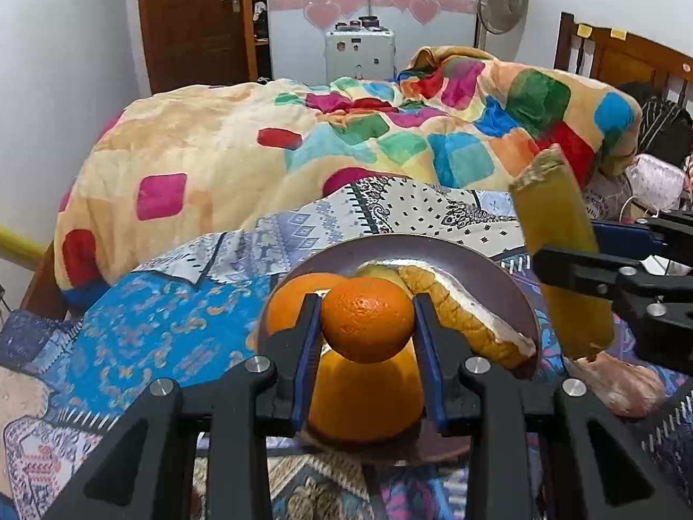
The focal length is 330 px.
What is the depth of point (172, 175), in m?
0.458
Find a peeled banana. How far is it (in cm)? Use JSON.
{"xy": [467, 315], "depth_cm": 18.0}
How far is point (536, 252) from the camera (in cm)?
13.4
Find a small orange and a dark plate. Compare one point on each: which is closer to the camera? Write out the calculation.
Small orange: pixel (368, 321), depth ≈ 9.8 cm
Dark plate: pixel (505, 287), depth ≈ 23.4 cm
Compare the depths: 9.8 < 23.4
Closer: small orange
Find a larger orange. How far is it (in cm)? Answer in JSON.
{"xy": [362, 400], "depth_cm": 12.9}
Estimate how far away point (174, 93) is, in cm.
70.0
